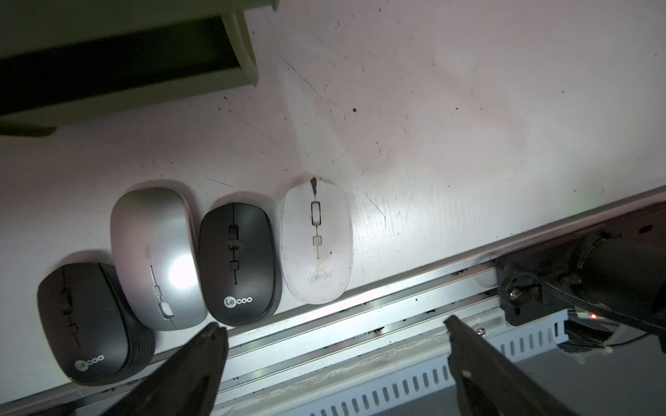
### What forward advance puts the fingertips level with the silver oval plastic mouse at <151, 218> in inches?
3.4 inches

### How far must the end effector travel sideways and vertically to aim directly at the silver oval plastic mouse at <151, 218> in inches?
5.3 inches to the left / 0.1 inches up

### am I lined up on the black mouse at <239, 267> to within 2 inches
Write 1 for yes and 0 for no.
0

### I need to line up with the round white logo at <230, 301>. How far sideways in inches?
3.1 inches to the left

### how much further forward from the gripper tips to the black mouse at <239, 267>
Give it in inches.
2.9 inches

